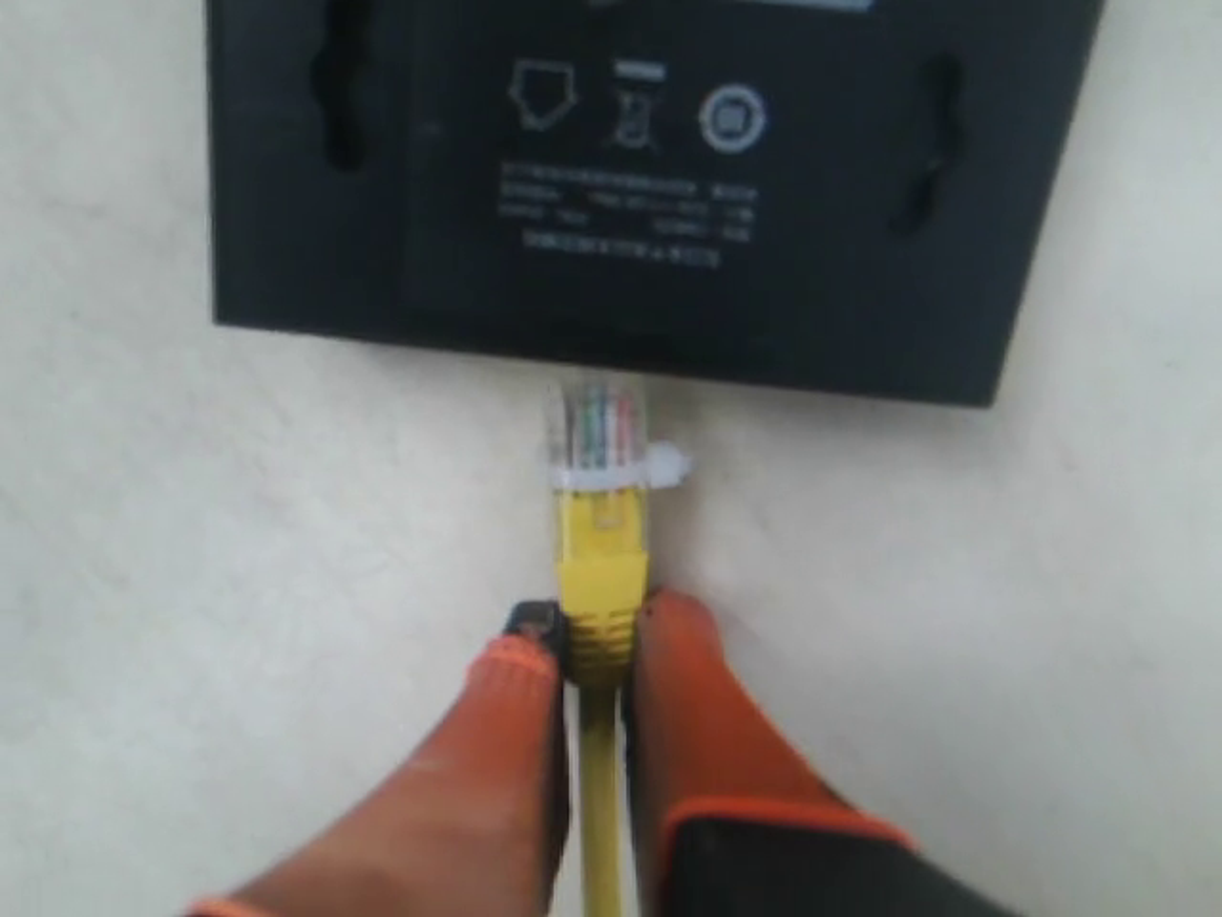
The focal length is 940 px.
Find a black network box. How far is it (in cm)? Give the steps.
Location: (650, 172)
Edges: (210, 203), (1047, 203)
Span in the image = 1047 - 210 = 837 px
Real span ≈ 8.3 cm
Depth = focal length × real span / span in the image = 940 × 8.3 / 837 = 9.3 cm
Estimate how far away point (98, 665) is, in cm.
13.7
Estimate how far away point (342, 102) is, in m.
0.091
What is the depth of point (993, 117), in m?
0.090
